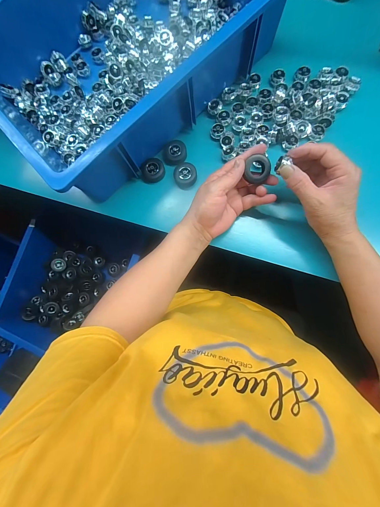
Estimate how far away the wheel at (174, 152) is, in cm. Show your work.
Edge pixels: (174, 140), (174, 166)
Real size ≈ 4.3 cm
Apparent size = 166 − 140 = 26 px
Focal length ≈ 220 px
Distance = focal length × real size ÷ apparent size = 220 × 4.3 ÷ 26 = 36.4 cm
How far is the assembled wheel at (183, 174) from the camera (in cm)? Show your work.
Edge pixels: (185, 162), (185, 189)
Real size ≈ 4.5 cm
Apparent size = 189 − 162 = 27 px
Distance = focal length × real size ÷ apparent size = 220 × 4.5 ÷ 27 = 36.7 cm
